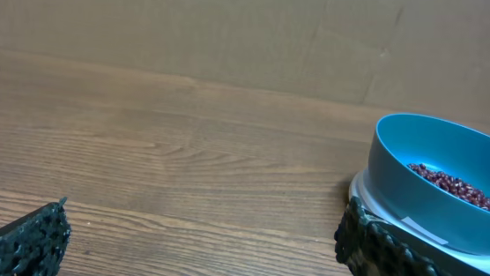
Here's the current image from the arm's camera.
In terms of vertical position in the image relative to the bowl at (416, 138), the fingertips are further down.
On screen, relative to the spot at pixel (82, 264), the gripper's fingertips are higher.
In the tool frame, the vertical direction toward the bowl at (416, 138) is down.
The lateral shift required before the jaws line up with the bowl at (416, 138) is 26.1 cm right.
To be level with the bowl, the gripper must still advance 23.9 cm.
